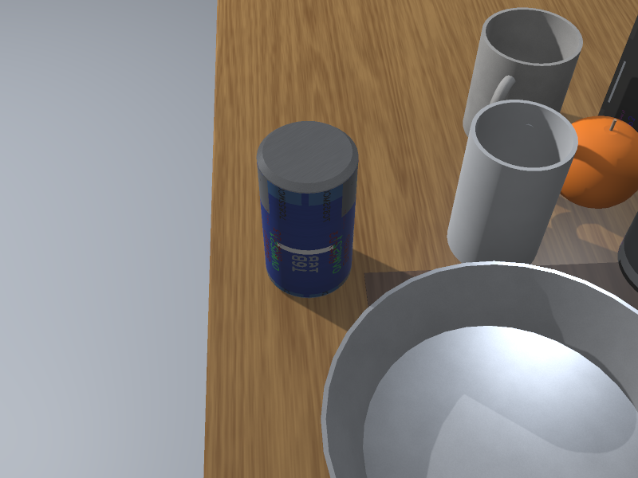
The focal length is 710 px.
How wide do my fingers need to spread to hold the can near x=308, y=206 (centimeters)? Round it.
It's about 6 cm across.
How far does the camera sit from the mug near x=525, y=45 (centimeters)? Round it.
Close to 63 cm.
